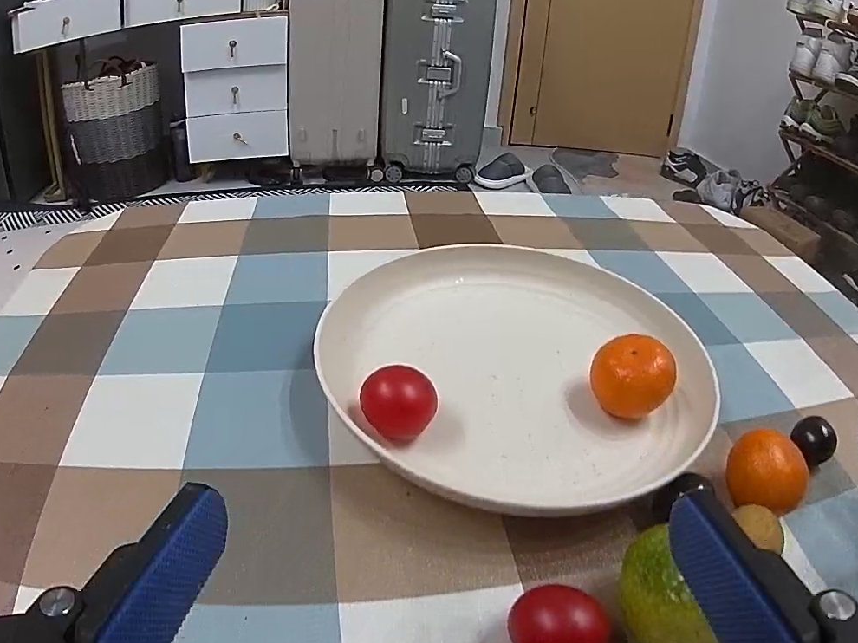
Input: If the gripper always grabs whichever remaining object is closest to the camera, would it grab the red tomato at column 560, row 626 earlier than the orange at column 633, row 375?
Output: yes
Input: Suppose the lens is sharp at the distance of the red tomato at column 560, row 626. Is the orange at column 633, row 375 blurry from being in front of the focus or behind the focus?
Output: behind the focus
